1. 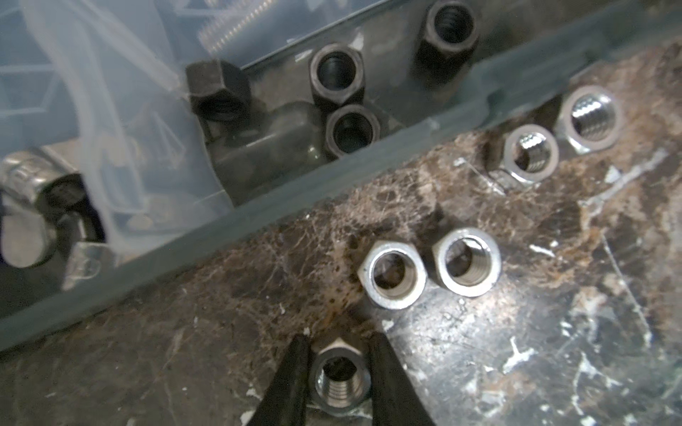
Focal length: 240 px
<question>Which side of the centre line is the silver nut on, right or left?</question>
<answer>right</answer>
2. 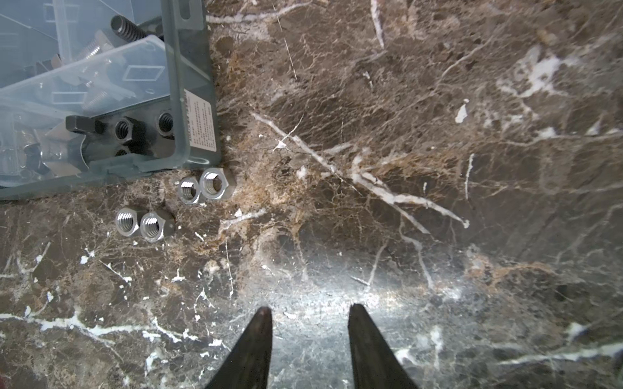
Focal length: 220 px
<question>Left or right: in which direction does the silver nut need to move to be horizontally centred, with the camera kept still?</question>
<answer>right</answer>
